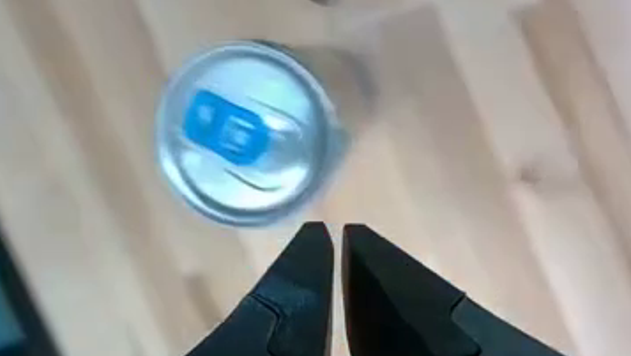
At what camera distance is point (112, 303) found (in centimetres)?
33.1

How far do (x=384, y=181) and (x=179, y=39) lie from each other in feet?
0.422

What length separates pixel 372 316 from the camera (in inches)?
3.21

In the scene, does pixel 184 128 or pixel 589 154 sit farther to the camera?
pixel 589 154

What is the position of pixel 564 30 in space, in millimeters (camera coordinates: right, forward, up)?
(113, 260, 67)

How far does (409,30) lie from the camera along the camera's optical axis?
0.273m

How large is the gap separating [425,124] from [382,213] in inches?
1.94

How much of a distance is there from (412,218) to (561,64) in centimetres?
10.0

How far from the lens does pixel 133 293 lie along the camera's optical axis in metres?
0.327

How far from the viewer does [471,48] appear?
0.269 metres

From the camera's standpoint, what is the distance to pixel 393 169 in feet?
0.941

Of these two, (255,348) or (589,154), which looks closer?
(255,348)

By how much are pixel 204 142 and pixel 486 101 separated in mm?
160

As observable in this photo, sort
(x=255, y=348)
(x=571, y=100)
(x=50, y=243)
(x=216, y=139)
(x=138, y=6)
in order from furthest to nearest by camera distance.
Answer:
(x=50, y=243)
(x=138, y=6)
(x=571, y=100)
(x=216, y=139)
(x=255, y=348)

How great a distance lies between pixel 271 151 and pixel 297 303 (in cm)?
9.0

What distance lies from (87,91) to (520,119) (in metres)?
0.225

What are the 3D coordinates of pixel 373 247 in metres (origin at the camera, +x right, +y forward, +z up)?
(0.009, 0.093, -0.011)

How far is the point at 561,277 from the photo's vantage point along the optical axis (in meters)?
0.283

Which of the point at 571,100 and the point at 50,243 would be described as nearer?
the point at 571,100

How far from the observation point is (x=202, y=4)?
287 mm

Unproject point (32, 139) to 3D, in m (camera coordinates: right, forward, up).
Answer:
(-0.162, 0.319, 0.022)

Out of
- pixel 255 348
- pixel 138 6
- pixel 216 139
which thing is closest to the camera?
pixel 255 348

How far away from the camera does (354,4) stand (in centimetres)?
27.4
